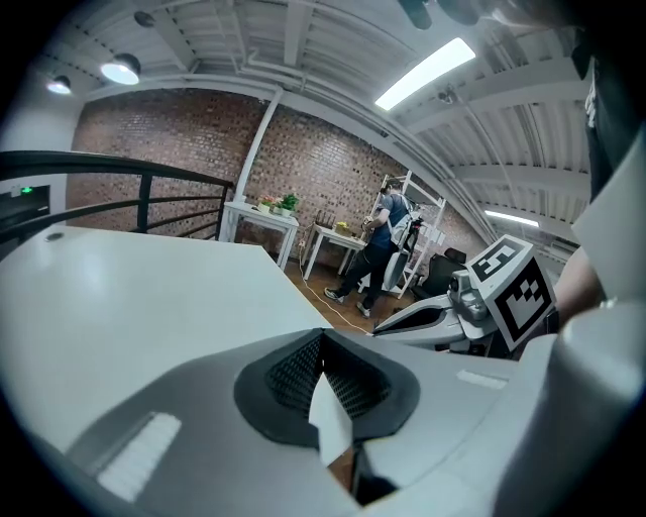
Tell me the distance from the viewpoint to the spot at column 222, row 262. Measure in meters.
0.37 m.
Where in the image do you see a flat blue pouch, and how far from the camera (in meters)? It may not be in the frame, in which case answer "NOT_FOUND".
NOT_FOUND
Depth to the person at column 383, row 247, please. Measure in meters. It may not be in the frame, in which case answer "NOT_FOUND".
1.58 m.
